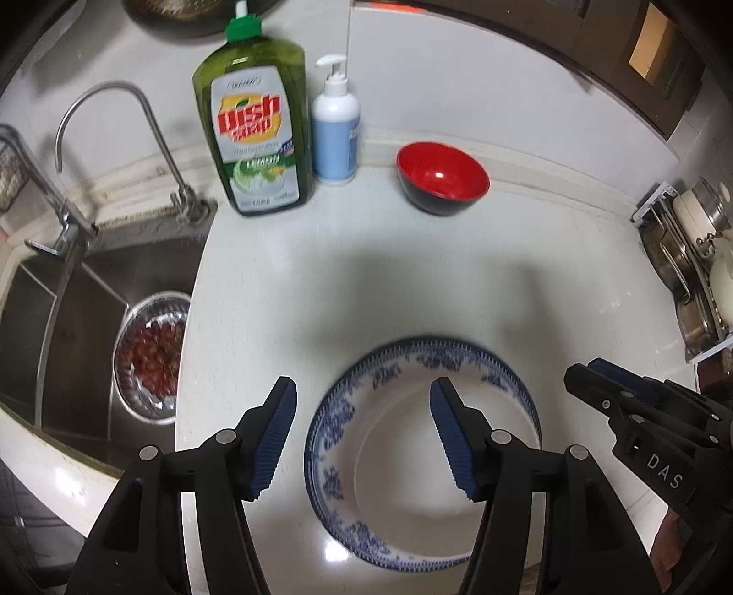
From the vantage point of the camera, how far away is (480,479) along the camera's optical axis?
0.063 m

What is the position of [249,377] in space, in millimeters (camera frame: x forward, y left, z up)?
(248, 108, -63)

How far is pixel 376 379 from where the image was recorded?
0.769 ft

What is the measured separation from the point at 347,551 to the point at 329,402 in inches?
5.77

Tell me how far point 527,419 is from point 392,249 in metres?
0.235

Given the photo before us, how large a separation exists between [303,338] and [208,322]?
0.351 ft

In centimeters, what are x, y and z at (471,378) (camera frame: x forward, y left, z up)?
(24.1, -10.0, -6.2)

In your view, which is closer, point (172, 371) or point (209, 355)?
point (209, 355)

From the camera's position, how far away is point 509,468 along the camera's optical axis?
6.1 centimetres

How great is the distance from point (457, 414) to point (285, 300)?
230 millimetres

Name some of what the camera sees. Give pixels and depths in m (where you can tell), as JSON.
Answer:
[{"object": "green dish soap bottle", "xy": [254, 133], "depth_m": 0.217}, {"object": "blue-patterned plate", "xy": [335, 440], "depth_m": 0.211}, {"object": "tap", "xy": [158, 130], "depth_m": 0.204}, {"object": "sink", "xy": [60, 321]}, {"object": "white pump bottle", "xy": [335, 137], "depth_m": 0.281}, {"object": "white bowl", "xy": [412, 481], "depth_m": 0.215}]

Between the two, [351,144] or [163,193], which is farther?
[163,193]

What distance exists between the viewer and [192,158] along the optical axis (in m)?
0.327

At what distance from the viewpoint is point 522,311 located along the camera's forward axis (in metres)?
0.299

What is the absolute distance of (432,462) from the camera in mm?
225

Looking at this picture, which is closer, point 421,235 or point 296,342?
point 296,342

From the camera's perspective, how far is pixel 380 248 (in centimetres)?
32.0

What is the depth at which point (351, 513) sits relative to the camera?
0.185 metres
